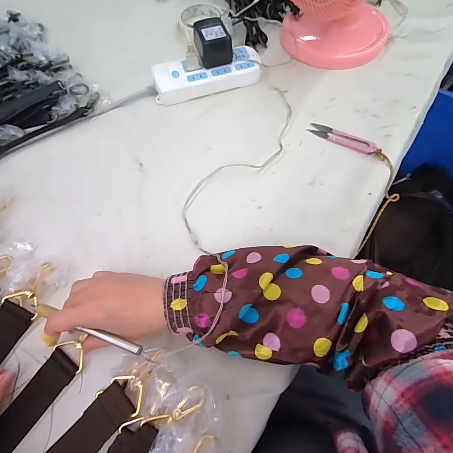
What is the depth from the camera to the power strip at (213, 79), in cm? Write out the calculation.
Edges: (155, 86), (260, 63)
Actual size across the line of sight ≈ 19.0 cm
Apparent size = √((260 - 155)² + (86 - 63)²) = 107 px
Focal length ≈ 270 px
Depth = focal length · actual size / apparent size = 270 · 19.0 / 107 = 47.9 cm
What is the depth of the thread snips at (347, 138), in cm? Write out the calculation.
Edges: (311, 126), (379, 150)
Actual size across the line of sight ≈ 11.1 cm
Apparent size = √((379 - 311)² + (150 - 126)²) = 72 px
Depth = focal length · actual size / apparent size = 270 · 11.1 / 72 = 41.6 cm
